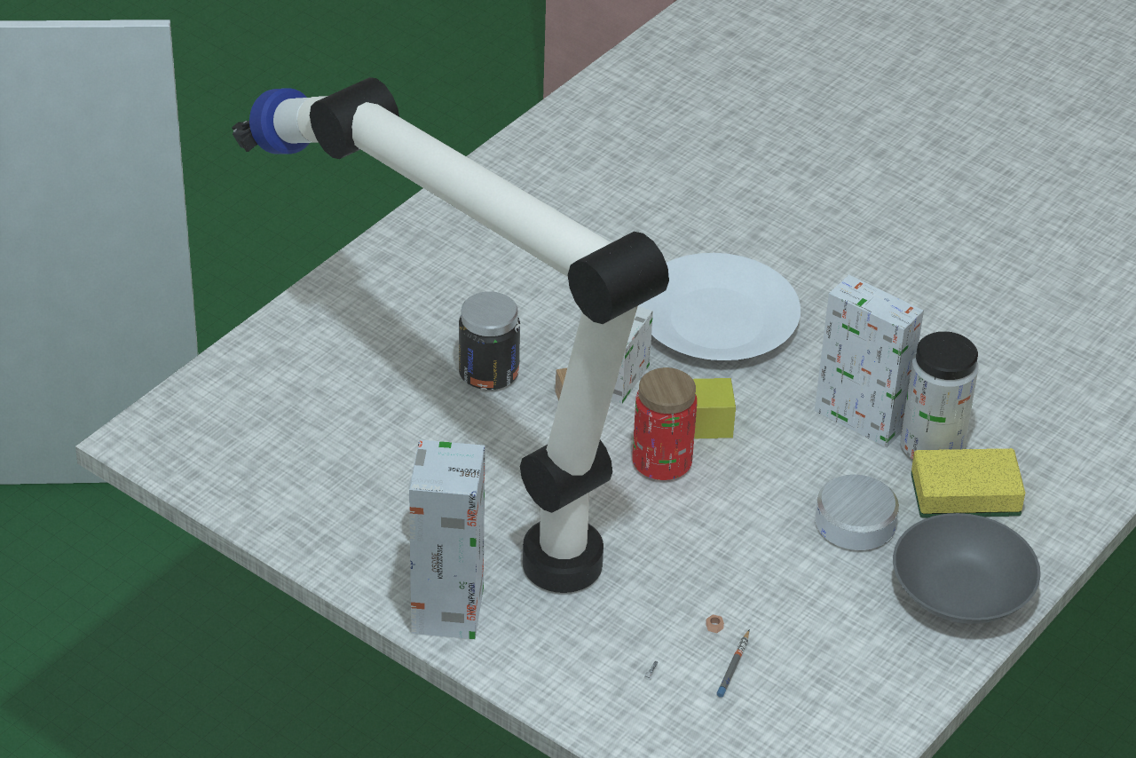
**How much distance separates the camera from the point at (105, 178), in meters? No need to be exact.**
Roughly 3.5m.

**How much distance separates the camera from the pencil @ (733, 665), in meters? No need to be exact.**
Roughly 2.7m.

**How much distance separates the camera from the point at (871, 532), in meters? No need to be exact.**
Roughly 2.8m.

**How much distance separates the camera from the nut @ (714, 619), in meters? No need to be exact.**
Roughly 2.7m.

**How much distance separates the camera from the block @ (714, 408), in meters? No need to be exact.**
Roughly 2.9m.

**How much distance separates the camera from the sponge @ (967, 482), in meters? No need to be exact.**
Roughly 2.9m.

